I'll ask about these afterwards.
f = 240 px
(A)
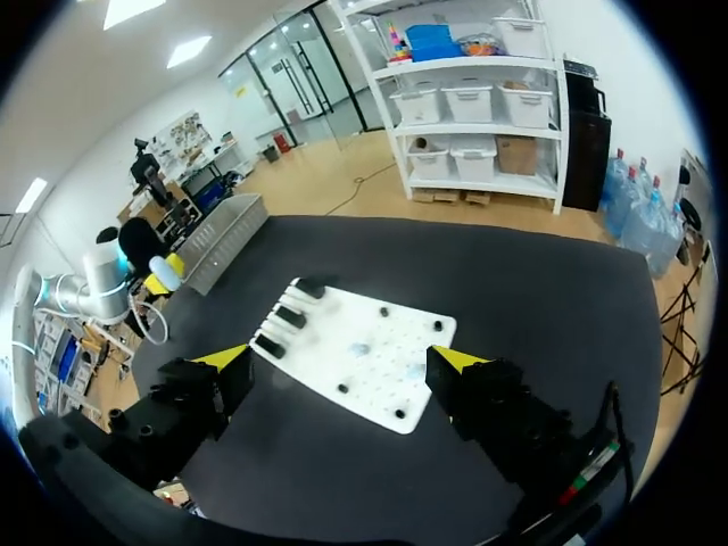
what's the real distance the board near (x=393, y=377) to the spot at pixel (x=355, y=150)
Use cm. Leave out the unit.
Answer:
308.5
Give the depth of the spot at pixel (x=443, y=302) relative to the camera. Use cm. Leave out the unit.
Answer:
31.5
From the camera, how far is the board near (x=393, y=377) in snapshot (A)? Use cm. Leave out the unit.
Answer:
26.9
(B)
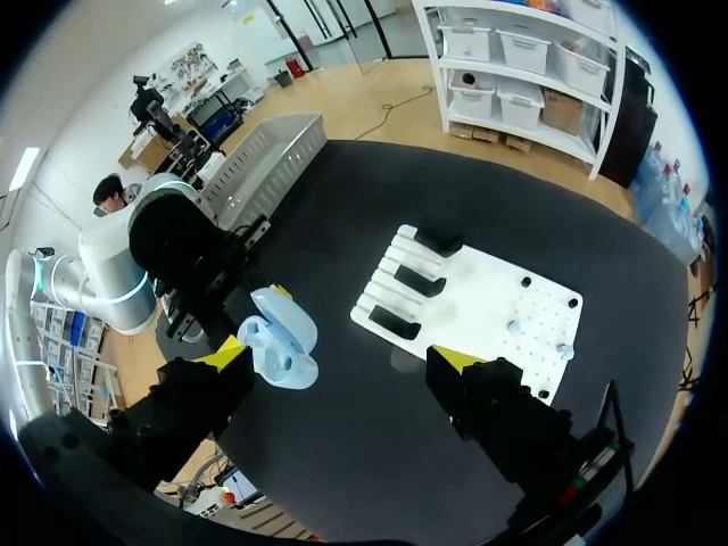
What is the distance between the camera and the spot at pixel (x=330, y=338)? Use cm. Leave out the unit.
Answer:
32.2
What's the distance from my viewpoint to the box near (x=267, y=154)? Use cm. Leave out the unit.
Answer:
61.4
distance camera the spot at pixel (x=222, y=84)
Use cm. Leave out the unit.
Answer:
263.5
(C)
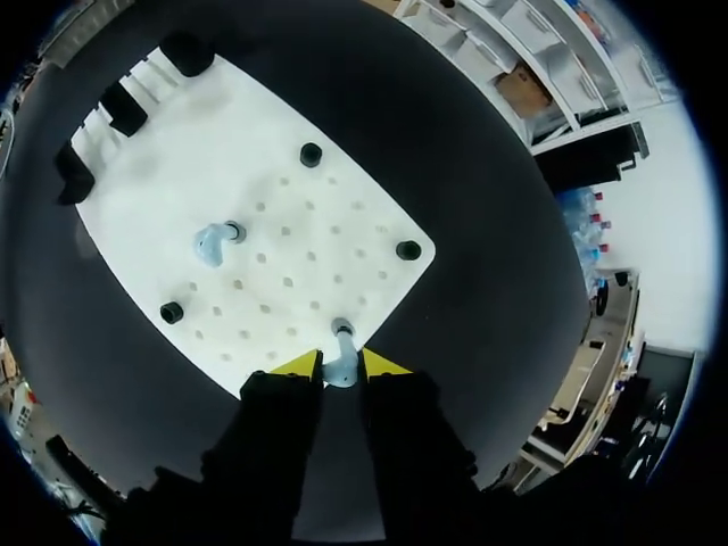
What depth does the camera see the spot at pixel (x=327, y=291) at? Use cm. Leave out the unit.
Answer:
13.6
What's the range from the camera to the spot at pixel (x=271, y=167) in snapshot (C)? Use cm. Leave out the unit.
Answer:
12.5
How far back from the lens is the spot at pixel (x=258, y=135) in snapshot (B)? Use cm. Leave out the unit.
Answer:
58.3
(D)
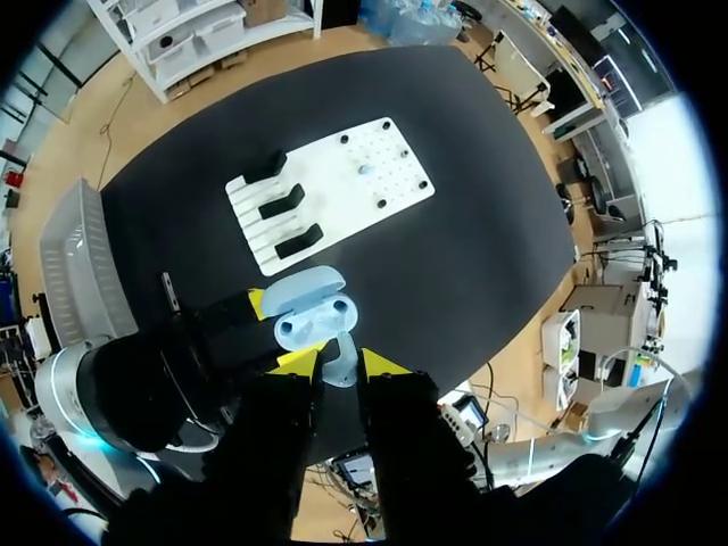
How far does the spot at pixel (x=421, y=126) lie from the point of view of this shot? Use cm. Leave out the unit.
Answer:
37.0
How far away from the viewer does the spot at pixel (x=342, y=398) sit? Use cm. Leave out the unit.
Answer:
34.0
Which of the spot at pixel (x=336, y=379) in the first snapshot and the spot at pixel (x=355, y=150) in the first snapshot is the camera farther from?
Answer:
spot at pixel (x=355, y=150) in the first snapshot
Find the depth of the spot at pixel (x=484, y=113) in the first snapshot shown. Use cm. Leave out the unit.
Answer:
100.5
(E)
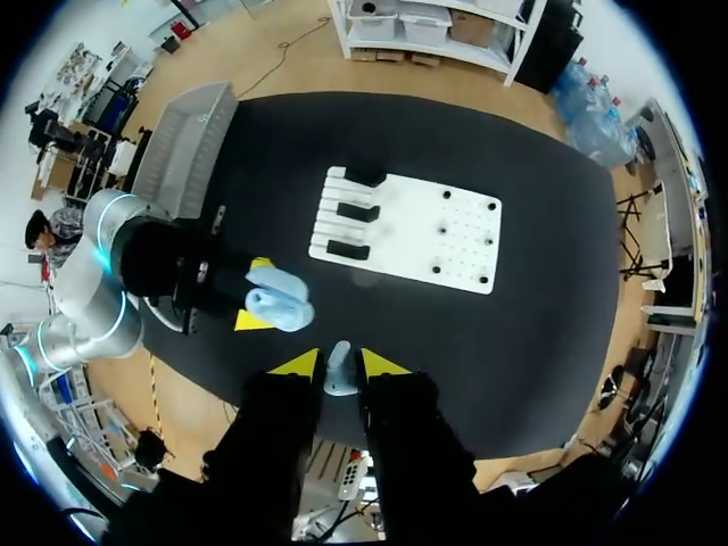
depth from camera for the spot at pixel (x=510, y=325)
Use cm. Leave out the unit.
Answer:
32.4
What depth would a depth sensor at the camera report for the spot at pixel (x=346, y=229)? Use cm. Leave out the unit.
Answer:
37.2
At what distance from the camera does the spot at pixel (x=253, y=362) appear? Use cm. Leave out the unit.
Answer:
39.5
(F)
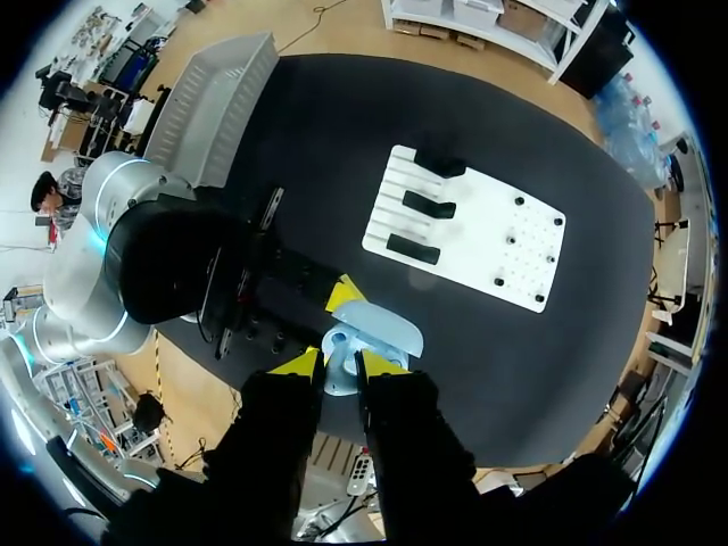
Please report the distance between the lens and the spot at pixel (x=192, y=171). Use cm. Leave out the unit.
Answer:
39.4
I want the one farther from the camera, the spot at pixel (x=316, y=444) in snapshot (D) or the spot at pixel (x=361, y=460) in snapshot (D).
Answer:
spot at pixel (x=361, y=460) in snapshot (D)
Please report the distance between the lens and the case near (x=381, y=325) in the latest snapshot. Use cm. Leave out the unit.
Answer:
11.1
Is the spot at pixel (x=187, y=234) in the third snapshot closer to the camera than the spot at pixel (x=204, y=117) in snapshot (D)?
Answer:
Yes
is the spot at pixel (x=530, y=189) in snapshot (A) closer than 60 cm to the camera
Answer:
No
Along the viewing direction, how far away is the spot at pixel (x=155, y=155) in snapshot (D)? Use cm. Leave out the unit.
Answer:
29.9
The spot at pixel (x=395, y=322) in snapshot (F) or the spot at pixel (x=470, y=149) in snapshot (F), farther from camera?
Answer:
spot at pixel (x=470, y=149) in snapshot (F)
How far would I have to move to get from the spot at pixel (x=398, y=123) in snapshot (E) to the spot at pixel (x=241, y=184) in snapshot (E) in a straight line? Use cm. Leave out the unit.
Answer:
31.8
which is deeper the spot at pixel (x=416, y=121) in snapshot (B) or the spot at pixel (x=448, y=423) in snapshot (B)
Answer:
spot at pixel (x=416, y=121) in snapshot (B)
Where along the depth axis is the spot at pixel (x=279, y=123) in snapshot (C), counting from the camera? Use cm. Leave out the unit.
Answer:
12.5
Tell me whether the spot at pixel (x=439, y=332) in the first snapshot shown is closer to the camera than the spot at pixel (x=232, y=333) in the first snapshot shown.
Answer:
Yes
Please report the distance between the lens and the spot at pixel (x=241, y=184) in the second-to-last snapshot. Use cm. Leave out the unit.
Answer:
41.8
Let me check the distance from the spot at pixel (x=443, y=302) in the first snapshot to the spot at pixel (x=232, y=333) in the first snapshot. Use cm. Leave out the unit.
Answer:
38.7
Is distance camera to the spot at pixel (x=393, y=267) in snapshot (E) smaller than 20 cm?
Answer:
No
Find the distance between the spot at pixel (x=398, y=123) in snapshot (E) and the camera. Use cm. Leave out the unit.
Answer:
37.5
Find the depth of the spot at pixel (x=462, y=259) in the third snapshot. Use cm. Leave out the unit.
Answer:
16.6
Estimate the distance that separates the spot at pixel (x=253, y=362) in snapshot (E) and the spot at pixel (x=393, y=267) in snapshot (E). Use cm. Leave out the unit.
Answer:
30.2
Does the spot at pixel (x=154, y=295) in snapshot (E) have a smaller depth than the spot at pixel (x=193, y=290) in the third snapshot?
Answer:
No
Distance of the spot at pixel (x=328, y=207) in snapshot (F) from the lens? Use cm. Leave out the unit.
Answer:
33.7
